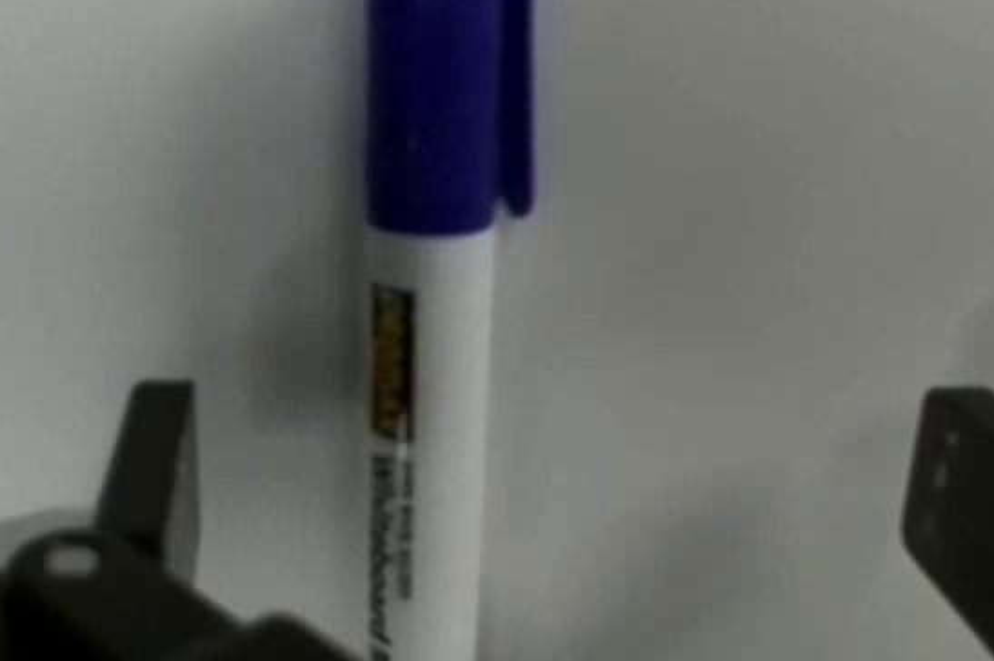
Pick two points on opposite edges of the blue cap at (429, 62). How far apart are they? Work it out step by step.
True size ≈ 1.9 cm
Edge pixels: (369, 62), (531, 64)
Size in the image = √((531 − 369)² + (64 − 62)²) = 162 px
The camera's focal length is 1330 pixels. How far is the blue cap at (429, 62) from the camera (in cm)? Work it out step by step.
Depth = focal length × true size / size in the image = 1330 × 1.9 / 162 = 15.6 cm
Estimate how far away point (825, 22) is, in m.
0.154
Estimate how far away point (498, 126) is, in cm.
15.2
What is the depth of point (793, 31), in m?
0.155
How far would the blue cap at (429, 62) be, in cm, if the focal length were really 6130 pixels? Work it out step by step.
Depth = focal length × true size / size in the image = 6130 × 1.9 / 162 = 71.9 cm
